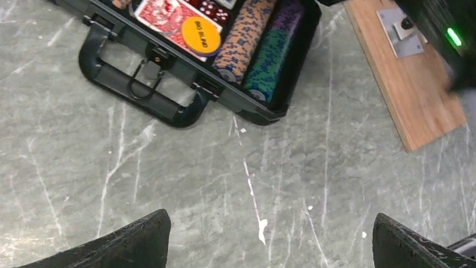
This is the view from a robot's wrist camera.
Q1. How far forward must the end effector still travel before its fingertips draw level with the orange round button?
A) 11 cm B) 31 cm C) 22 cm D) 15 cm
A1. B

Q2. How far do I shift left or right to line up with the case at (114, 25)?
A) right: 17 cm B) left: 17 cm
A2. B

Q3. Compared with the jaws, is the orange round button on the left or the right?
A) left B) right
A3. A

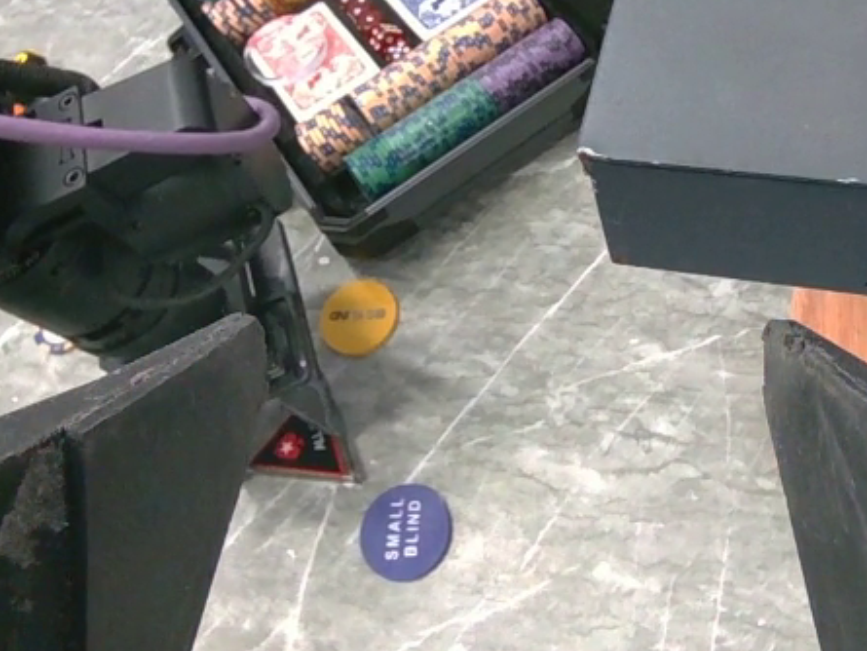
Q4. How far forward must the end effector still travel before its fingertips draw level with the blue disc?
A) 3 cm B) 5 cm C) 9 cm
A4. C

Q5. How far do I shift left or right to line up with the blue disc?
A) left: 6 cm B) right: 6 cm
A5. A

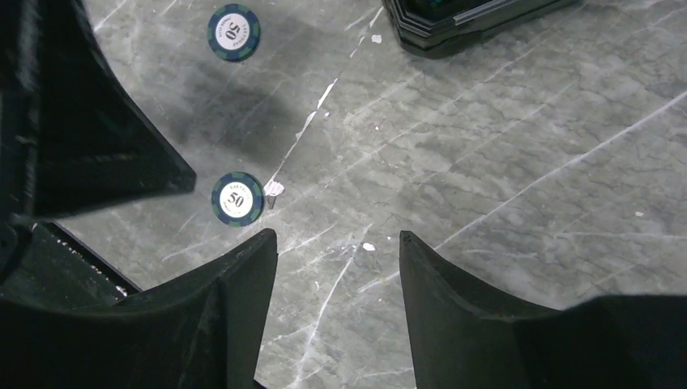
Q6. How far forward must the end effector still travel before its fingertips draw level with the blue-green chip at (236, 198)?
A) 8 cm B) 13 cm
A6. A

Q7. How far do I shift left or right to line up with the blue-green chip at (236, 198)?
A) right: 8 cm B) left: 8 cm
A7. B

